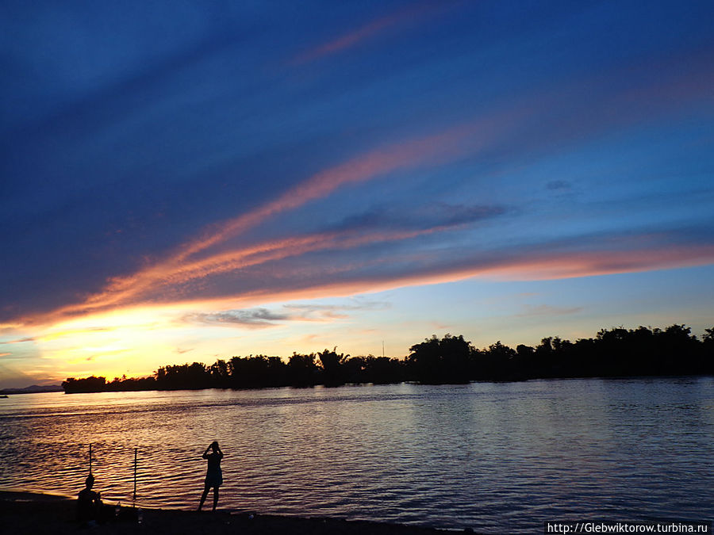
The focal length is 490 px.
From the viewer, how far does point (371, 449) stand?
4581 cm

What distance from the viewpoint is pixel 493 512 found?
23969 mm

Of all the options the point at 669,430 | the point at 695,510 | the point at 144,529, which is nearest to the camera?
the point at 144,529

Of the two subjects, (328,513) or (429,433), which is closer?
(328,513)

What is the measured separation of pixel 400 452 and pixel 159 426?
2052 inches

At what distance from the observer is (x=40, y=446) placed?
5825 centimetres

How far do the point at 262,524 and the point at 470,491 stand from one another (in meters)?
13.5

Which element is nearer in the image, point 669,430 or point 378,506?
point 378,506

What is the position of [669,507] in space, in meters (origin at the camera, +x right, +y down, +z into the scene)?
(15.40, 11.82, 24.27)

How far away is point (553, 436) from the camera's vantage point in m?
49.7

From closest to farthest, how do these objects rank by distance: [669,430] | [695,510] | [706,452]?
[695,510] → [706,452] → [669,430]

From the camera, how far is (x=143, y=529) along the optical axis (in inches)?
769

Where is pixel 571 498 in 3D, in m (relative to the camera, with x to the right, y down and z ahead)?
(11.35, 12.20, 26.08)

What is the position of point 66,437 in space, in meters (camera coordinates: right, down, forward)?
(-40.08, 23.51, 68.00)

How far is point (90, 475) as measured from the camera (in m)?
22.3

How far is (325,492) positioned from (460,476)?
9.23 m

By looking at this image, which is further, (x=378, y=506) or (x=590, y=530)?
(x=378, y=506)

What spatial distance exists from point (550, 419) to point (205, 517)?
2187 inches

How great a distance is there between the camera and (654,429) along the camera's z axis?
174ft

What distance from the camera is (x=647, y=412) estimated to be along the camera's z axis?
231ft

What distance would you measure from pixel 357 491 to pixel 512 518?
9621mm

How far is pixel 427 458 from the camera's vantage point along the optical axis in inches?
1563

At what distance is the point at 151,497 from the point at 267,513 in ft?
29.0
